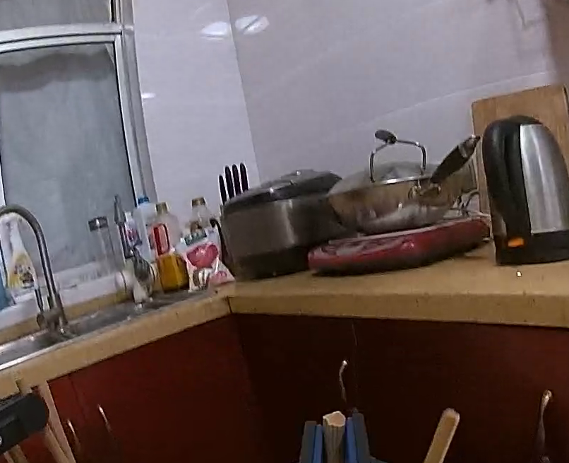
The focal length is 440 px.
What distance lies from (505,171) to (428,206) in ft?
0.844

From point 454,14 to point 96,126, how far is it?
1300 mm

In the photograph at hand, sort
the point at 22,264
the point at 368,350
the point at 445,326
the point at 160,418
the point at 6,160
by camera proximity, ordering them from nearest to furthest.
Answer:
the point at 445,326, the point at 368,350, the point at 160,418, the point at 22,264, the point at 6,160

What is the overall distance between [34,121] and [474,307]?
160.0 centimetres

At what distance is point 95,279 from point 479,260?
3.769ft

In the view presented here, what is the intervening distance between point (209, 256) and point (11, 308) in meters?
0.644

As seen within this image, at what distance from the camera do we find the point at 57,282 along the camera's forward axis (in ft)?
4.289

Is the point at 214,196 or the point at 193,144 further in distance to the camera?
the point at 193,144

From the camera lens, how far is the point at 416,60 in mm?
1122

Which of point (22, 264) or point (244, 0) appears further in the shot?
point (244, 0)

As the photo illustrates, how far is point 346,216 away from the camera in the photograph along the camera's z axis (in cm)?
89.8

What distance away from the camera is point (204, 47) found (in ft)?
5.490

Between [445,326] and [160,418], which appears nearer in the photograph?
[445,326]

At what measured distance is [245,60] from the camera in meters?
1.723

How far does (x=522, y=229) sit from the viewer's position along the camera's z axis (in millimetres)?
570

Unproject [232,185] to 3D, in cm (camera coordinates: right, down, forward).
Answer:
(-15.7, -14.2, 131.2)

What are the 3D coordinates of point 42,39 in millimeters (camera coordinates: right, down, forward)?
(-929, -782, 1366)

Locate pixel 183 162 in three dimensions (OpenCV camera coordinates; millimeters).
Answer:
(-368, -260, 1559)

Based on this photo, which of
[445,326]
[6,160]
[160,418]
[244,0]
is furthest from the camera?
[244,0]

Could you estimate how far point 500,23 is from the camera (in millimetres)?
910

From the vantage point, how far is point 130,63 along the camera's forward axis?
153.6 centimetres

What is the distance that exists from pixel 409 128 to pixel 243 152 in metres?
0.749

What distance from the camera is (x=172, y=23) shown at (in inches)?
62.85
